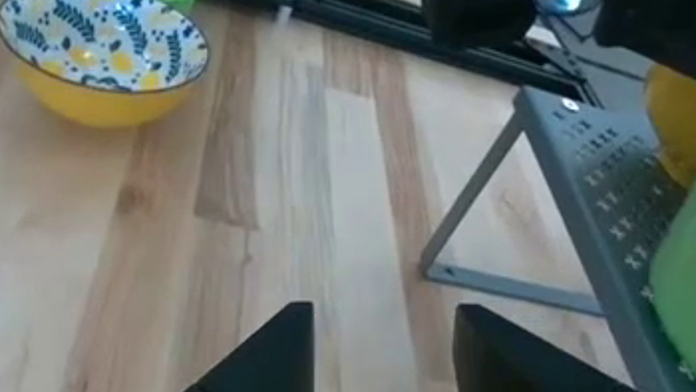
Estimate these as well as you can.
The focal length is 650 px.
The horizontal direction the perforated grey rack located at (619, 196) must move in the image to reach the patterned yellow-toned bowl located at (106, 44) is left.
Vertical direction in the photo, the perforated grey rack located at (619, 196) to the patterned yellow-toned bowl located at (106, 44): up.
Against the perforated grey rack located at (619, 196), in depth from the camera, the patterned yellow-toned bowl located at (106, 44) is farther.
